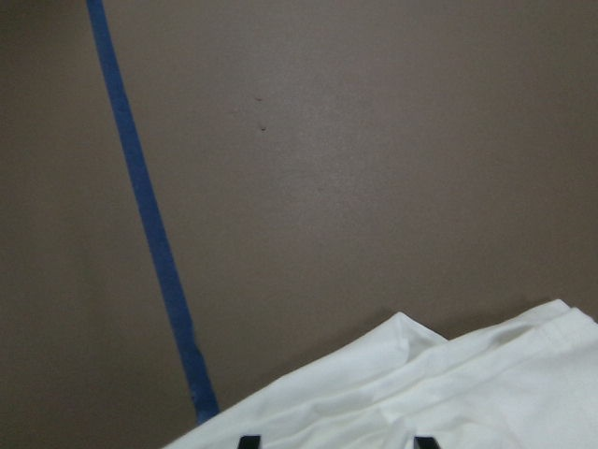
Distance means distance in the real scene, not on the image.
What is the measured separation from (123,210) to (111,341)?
0.068 meters

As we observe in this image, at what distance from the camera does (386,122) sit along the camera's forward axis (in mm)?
259

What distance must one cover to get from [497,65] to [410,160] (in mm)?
97

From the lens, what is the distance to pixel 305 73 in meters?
0.270

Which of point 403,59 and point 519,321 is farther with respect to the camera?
point 403,59

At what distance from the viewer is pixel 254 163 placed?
244 mm

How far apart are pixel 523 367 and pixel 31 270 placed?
0.801 ft

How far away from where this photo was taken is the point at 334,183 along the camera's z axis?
24.1 cm

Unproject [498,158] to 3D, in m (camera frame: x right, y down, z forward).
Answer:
(0.116, -0.038, 0.252)

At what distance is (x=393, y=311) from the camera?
215 mm

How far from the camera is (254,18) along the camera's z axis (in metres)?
0.286

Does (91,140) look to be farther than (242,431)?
Yes

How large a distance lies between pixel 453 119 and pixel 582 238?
9.7 centimetres

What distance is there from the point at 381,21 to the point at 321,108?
0.271 ft

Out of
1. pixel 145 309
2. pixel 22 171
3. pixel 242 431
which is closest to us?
pixel 242 431

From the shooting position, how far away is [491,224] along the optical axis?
23.6 centimetres

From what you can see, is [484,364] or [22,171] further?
[22,171]

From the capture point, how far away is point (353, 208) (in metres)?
0.236

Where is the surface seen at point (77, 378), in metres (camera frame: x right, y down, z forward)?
(-0.101, 0.071, 0.196)

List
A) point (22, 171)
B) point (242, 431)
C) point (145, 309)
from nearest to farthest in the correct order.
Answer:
point (242, 431) < point (145, 309) < point (22, 171)

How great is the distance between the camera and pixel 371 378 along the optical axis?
19.9 cm

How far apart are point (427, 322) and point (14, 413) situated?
194 millimetres

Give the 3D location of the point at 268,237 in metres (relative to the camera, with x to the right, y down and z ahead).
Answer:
(-0.017, 0.007, 0.228)
